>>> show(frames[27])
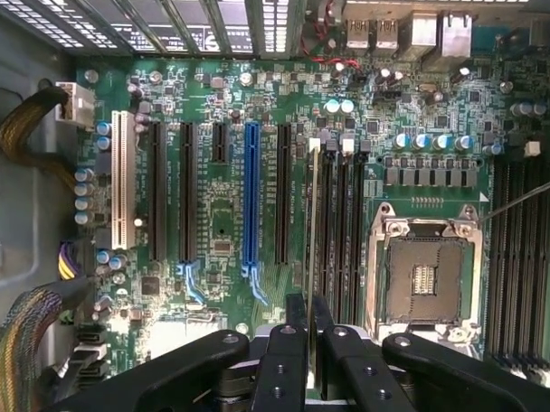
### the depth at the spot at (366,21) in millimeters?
209 mm

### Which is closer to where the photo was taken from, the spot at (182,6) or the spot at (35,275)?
the spot at (182,6)

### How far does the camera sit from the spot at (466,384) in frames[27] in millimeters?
84 mm

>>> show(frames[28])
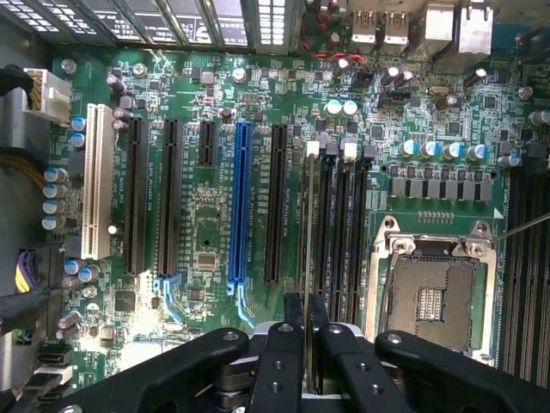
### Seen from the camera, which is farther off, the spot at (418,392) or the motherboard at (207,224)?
the motherboard at (207,224)

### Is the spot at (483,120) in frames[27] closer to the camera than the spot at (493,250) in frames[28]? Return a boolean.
false

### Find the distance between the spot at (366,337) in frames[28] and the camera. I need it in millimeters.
198 mm

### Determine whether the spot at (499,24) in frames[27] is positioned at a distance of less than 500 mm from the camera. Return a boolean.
true

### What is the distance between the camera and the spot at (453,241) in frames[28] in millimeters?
198 mm

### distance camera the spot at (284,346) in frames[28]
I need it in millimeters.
100 mm

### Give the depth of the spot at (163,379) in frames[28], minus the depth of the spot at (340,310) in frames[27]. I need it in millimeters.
-151 mm

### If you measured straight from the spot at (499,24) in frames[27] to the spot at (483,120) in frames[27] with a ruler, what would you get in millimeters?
57 mm

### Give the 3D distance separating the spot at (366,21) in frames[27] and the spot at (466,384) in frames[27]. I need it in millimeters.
197 mm

